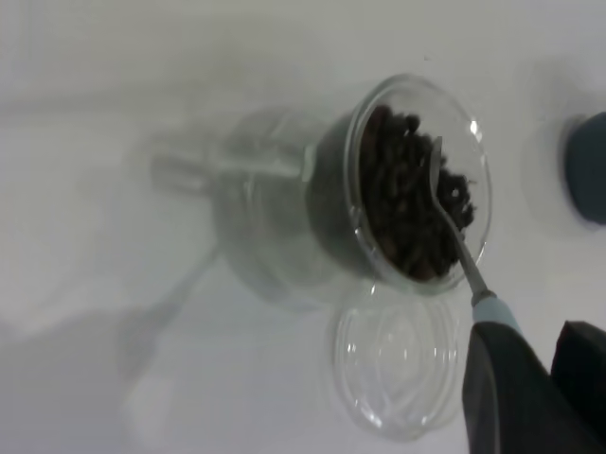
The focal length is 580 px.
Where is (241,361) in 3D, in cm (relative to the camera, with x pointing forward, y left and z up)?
(26.8, 3.1, -5.9)

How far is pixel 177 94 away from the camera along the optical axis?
26.6 centimetres

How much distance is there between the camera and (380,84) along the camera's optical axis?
0.346 m

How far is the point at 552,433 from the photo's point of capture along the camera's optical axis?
0.085 meters

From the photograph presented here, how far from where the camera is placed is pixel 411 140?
0.243 meters

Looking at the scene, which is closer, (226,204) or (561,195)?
(226,204)

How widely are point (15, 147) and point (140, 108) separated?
54mm

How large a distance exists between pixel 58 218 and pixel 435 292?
15.2 cm

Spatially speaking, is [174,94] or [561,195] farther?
[561,195]

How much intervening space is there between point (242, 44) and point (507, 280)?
0.238 meters

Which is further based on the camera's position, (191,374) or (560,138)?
(560,138)

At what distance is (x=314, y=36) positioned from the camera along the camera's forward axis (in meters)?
0.322

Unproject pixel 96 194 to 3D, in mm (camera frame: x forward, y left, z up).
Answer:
(237, 87, 16)

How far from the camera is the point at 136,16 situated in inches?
10.21

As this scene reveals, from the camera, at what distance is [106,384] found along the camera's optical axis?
0.753 feet

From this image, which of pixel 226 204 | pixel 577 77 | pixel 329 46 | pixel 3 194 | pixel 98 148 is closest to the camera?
pixel 3 194

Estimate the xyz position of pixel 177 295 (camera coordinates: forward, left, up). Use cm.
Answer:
(25.3, 5.7, -2.7)

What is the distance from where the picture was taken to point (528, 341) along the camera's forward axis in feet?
0.402

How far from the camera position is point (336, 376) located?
299 mm

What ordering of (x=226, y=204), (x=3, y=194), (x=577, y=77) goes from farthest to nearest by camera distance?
(x=577, y=77), (x=226, y=204), (x=3, y=194)

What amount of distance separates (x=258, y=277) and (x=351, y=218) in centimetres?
7.5

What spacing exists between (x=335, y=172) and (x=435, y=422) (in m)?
0.184

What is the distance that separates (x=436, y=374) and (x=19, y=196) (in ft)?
0.798
